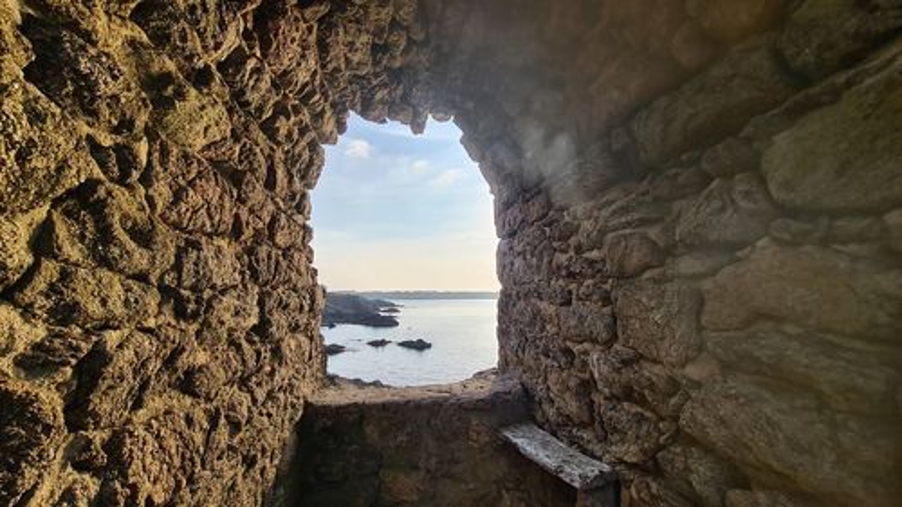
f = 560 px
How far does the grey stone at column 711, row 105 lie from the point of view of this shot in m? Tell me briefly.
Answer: Depth: 1.22 meters.
